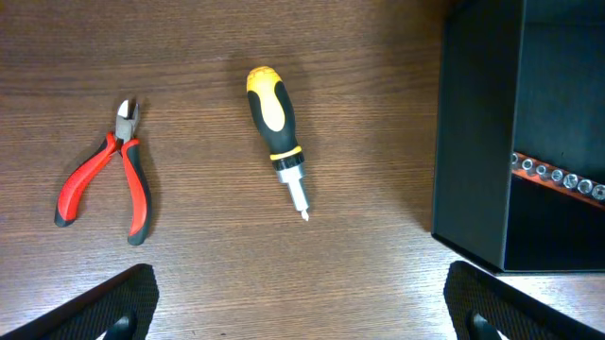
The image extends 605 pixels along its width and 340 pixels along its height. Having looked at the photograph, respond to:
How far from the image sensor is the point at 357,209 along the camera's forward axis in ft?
0.83

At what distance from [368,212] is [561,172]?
0.15m

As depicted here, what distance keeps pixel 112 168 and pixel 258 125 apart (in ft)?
0.41

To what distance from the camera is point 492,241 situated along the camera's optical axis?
0.18 metres

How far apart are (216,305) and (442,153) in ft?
0.73

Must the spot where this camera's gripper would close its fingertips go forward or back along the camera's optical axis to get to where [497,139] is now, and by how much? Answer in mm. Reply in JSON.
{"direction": "forward", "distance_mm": 83}

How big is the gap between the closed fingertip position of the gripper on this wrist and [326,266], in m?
0.17

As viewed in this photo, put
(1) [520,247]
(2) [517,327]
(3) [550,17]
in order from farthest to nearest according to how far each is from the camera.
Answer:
(3) [550,17]
(1) [520,247]
(2) [517,327]

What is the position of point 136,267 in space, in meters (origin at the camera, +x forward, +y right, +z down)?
(0.088, -0.048, 0.028)

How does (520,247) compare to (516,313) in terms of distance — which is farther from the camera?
(520,247)

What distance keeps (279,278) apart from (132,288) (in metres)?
0.18

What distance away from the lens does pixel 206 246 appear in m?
0.25

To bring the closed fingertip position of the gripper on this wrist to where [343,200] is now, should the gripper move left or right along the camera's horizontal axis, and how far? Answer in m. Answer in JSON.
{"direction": "right", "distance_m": 0.034}

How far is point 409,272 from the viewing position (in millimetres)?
260

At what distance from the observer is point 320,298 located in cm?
25.8

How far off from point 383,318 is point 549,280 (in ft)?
0.49

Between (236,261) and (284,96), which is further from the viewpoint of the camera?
(236,261)

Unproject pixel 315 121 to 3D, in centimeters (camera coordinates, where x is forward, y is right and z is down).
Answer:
(24.7, 0.9, -4.0)

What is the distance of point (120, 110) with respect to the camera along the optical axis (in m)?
0.23

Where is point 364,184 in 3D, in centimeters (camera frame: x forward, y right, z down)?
(25.3, 5.0, 1.1)

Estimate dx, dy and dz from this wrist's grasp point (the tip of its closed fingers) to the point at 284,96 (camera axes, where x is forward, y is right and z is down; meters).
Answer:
(0.123, -0.013, -0.086)

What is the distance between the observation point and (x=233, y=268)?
25.2 cm

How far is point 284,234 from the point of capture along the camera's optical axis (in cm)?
25.2

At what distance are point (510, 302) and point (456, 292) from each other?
23 millimetres

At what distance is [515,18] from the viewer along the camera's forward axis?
0.17m

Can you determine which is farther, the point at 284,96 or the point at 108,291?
the point at 284,96

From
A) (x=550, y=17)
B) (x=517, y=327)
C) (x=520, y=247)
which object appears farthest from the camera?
(x=550, y=17)
